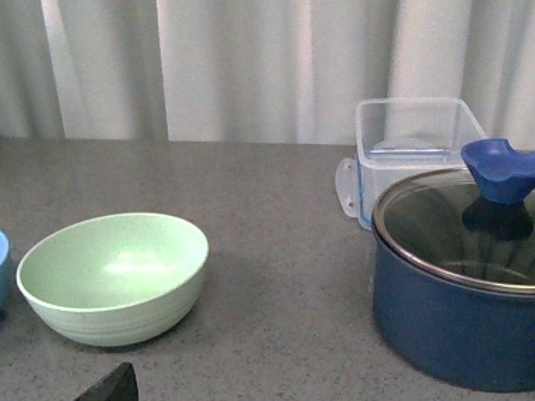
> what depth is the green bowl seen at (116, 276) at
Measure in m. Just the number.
0.463
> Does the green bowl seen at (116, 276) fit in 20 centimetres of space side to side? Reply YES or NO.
YES
